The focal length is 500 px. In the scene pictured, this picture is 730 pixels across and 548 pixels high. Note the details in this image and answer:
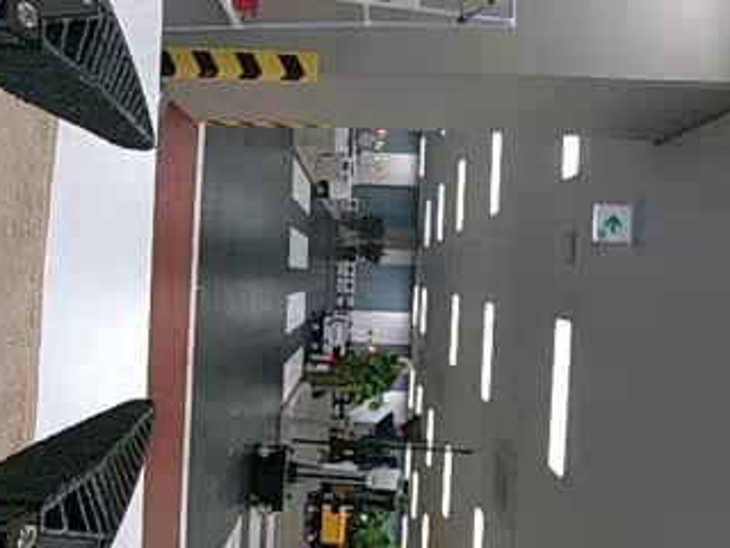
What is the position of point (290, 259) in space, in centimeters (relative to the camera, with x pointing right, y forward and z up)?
(-101.9, 675.2, 20.2)

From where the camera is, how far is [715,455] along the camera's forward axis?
230.8cm

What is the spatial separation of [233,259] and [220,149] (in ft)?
2.889

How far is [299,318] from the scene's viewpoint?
781.5cm

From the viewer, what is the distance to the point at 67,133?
1.321ft

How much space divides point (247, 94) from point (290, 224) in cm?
427.9

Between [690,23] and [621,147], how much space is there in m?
1.256

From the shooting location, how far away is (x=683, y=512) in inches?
98.72

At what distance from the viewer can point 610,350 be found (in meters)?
3.322

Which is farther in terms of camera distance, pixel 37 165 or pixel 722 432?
pixel 722 432

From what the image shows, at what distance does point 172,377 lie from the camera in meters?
2.796

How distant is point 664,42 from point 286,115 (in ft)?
5.841

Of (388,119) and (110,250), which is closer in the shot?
(110,250)

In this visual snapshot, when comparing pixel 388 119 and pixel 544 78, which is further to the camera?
pixel 388 119

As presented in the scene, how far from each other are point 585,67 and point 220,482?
11.858ft

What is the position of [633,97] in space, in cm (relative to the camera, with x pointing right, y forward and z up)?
(120.6, 224.7, 79.8)

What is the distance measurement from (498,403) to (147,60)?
5.943 m

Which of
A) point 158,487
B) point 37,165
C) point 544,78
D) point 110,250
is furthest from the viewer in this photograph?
point 158,487

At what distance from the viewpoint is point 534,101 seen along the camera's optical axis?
2356 millimetres

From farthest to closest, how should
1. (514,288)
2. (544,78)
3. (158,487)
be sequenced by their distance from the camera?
(514,288)
(158,487)
(544,78)

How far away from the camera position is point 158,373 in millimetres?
2610

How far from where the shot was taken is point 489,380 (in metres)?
6.325

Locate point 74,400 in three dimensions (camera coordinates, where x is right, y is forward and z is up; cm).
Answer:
(-25.6, 42.6, -11.1)
